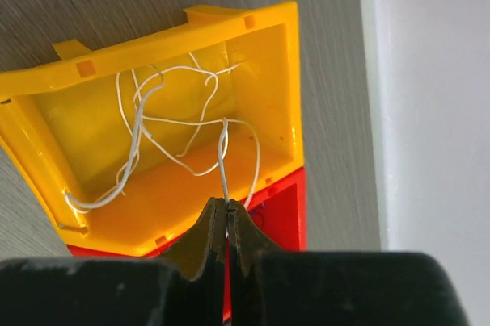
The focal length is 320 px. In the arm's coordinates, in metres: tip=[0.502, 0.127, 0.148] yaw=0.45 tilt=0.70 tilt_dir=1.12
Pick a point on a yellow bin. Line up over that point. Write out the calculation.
Yellow bin: at (51, 113)
Spot straight below the gripper: (139, 131)
Offset right in the picture ≈ -0.055 m
Offset up in the picture ≈ 0.022 m
Picture right, in the arm's axes = (cos(yaw), sin(yaw)) = (cos(0.45), sin(0.45)) = (0.900, 0.435)
Picture up, in the arm's axes = (-sin(yaw), cos(yaw)) = (-0.435, 0.900)
Move = offset right × picture right + offset up × picture up = -0.055 × (0.900, 0.435) + 0.022 × (-0.435, 0.900) = (-0.059, -0.004) m
Target = tip + move = (0.502, 0.127) + (-0.059, -0.004) = (0.443, 0.123) m
Length of the move = √((-0.059)² + (-0.004)²) = 0.059 m
Lined up before the move (within 0.02 m)? 0.059 ≥ 0.02, so no
